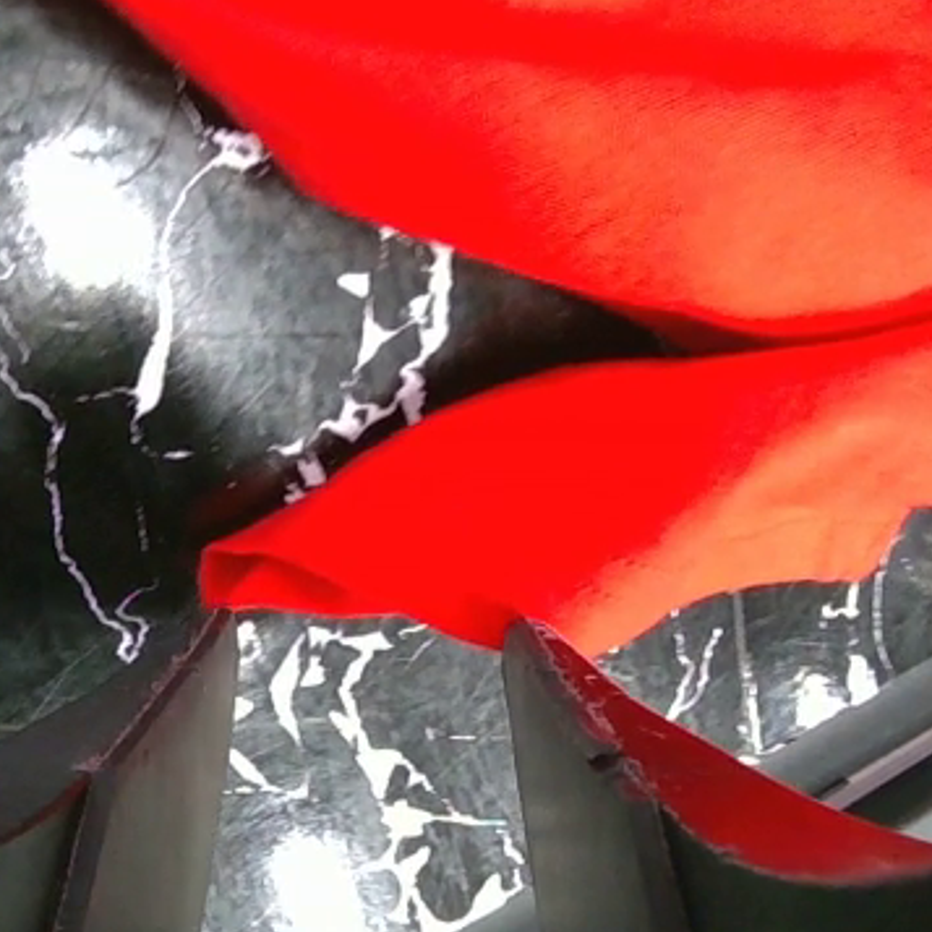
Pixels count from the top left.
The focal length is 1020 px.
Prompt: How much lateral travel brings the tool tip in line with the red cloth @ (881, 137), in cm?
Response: right 7.2

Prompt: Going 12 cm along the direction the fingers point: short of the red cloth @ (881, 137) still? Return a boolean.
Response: False

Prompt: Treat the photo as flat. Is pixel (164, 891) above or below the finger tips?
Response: Below

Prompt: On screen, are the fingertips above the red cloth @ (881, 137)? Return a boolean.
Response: False

